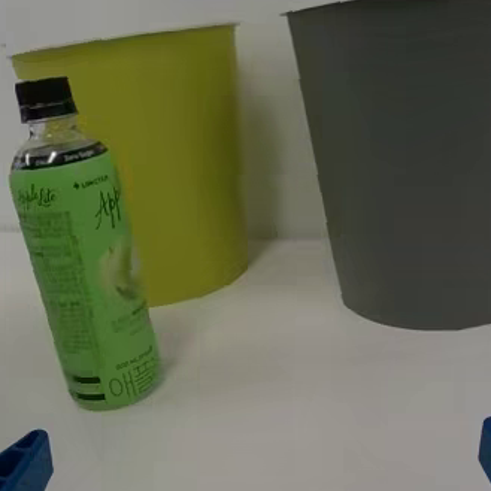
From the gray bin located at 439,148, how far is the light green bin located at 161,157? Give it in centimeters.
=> 22.2
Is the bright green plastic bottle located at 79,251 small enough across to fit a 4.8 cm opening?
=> No
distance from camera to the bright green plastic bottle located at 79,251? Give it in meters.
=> 0.339
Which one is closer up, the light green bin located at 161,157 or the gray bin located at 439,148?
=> gray bin
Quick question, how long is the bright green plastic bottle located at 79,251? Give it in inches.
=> 8.1
